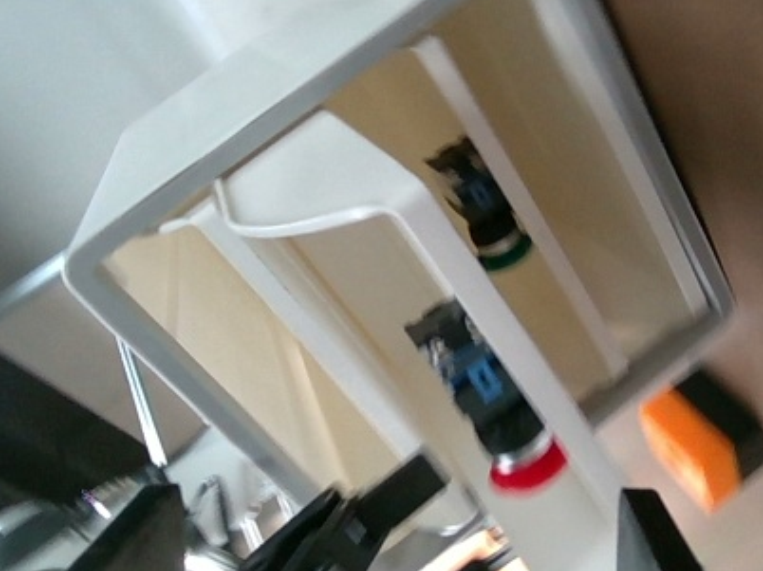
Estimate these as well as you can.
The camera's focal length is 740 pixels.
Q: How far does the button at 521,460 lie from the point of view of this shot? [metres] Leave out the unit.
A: 0.304
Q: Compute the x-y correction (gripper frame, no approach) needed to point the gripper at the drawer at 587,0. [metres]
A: right by 0.082, up by 0.170
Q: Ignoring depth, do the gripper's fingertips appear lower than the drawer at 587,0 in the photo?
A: yes
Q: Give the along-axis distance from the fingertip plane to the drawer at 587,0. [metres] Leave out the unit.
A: 0.227
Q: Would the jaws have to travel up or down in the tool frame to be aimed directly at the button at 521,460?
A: down
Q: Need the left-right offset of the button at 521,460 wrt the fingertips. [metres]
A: right by 0.041
